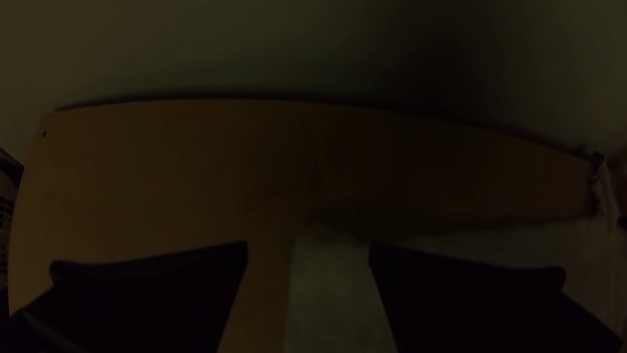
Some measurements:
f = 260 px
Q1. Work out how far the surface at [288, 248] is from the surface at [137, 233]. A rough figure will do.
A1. 10 cm

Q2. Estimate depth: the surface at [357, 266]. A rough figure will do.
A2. 15 cm

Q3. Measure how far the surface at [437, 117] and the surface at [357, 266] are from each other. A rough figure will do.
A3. 15 cm

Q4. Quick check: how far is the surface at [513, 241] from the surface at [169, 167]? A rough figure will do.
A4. 27 cm

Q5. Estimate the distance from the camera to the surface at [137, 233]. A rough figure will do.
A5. 14 cm

